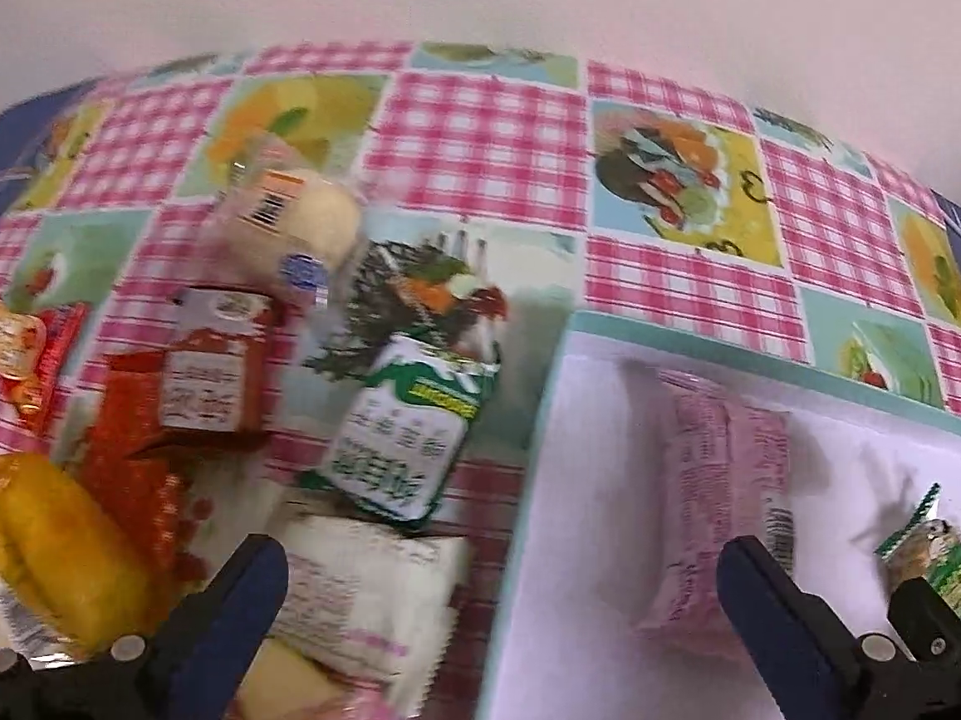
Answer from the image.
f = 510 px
[request] Hey, quick question: would the green-and-white pack located at 410,443 be too wide for the gripper if the fingers open to 8 cm? True or false?
[reply] False
[request] Which side of the white wrapper is the red pack located at 211,380 on in the image, left or right?
[reply] Left
[request] Considering the location of the white wrapper located at 369,600, what displacement along the camera's left/right, up/down and forward/back would the green-and-white pack located at 410,443 need to reach it? Use cm.
[reply] Left by 1.2 cm; down by 5.0 cm; back by 1.9 cm
[request] Tell me whether the green-and-white pack located at 410,443 needs to go down or up in the image to reach the pale round bun.
[reply] Up
[request] Image-space vertical direction of the red pack located at 211,380 relative to the pale round bun: up or down?
[reply] Down
[request] Would the pale round bun need to be nudged right or left to be horizontally centred in the image?
[reply] Right
